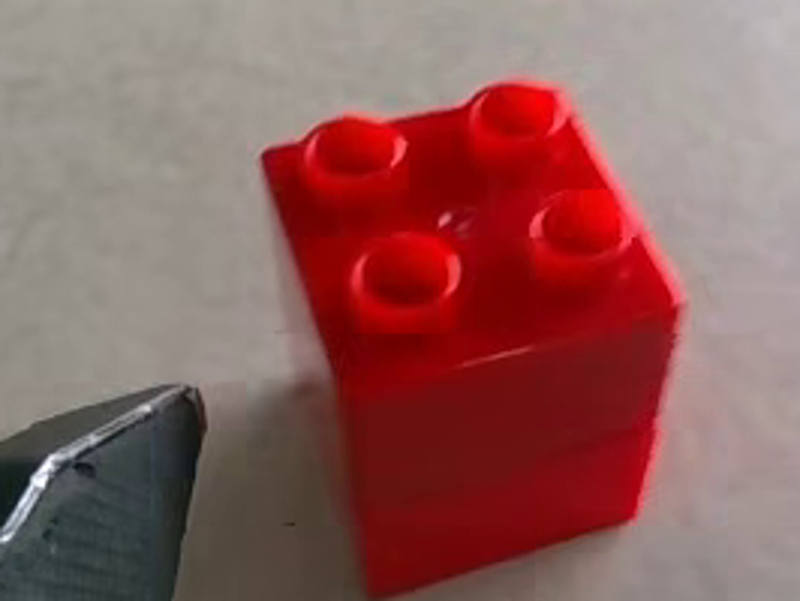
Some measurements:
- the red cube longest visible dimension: 5 centimeters
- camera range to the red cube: 10 centimeters
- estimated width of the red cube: 3 centimeters
